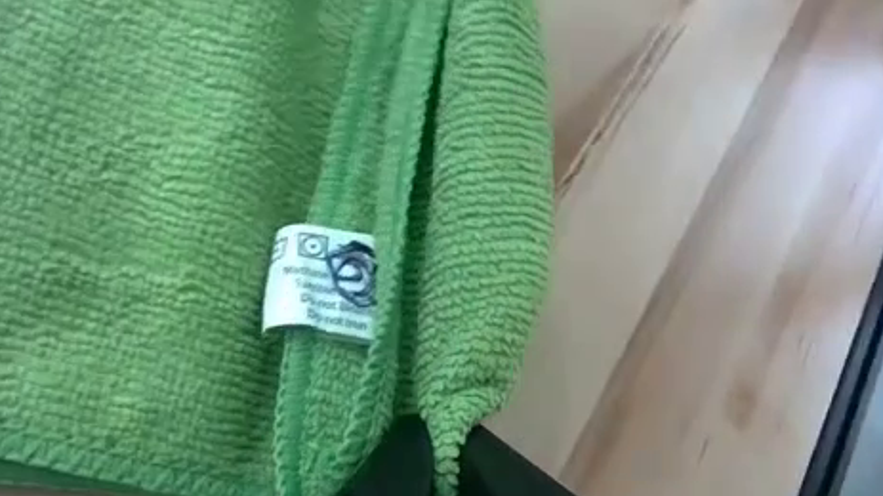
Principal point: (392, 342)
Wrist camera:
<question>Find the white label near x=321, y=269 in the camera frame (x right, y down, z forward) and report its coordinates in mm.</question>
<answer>(-13, -13, 109)</answer>
